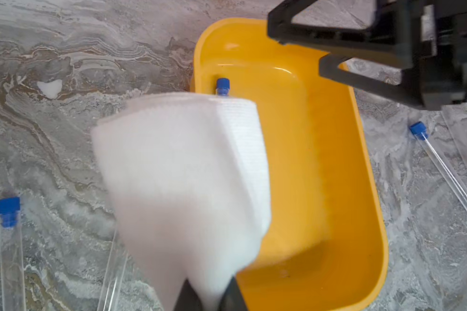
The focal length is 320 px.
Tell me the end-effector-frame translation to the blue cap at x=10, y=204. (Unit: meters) Move 0.158 metres left, 0.089 metres down and 0.132 metres forward.
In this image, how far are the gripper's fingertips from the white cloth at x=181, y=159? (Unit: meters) Distance is 0.039 metres.
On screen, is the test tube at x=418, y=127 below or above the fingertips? In the image, the test tube at x=418, y=127 is above the fingertips.
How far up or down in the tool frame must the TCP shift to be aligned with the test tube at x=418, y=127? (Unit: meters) It's 0.114 metres down in the gripper's frame.
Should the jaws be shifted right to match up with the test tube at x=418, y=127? Yes
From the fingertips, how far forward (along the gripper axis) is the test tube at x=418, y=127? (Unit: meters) About 0.289 metres along the axis.
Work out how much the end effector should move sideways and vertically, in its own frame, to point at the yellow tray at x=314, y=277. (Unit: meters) Move 0.100 metres right and 0.185 metres down.
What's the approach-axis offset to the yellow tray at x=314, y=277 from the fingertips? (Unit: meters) Approx. 0.143 metres.
